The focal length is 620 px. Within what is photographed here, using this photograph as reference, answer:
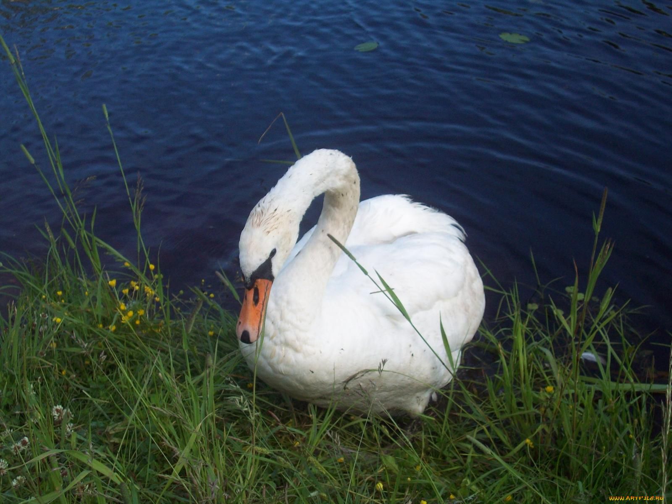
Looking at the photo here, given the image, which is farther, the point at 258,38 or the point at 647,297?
the point at 258,38

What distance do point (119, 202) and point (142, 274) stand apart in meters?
2.53

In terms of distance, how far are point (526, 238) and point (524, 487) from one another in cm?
331

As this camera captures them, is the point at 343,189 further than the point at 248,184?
No

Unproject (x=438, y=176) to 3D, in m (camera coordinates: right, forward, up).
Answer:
(1.06, 6.41, 0.78)

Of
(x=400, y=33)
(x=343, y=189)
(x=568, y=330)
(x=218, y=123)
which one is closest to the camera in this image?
(x=568, y=330)

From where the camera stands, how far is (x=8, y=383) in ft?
9.87

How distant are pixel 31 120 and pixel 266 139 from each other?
2.79 meters

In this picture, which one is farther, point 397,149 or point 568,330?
point 397,149

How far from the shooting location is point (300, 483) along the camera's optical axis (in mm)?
2498

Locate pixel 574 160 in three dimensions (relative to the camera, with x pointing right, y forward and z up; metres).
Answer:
(2.45, 6.36, 0.94)

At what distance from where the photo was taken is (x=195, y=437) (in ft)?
7.94

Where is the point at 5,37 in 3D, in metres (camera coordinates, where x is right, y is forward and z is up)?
(-4.53, 8.46, 2.93)

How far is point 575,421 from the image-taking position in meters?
2.70

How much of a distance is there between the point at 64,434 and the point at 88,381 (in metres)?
0.90

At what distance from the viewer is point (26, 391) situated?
2645mm

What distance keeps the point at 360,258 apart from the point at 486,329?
1.00 m

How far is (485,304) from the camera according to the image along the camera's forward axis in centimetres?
466

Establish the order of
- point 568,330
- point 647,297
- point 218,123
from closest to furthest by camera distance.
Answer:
1. point 568,330
2. point 647,297
3. point 218,123

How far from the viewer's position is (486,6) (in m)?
8.84

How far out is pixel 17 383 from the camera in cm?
287

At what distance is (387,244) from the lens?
4.12 meters

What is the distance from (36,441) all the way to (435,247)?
2508mm
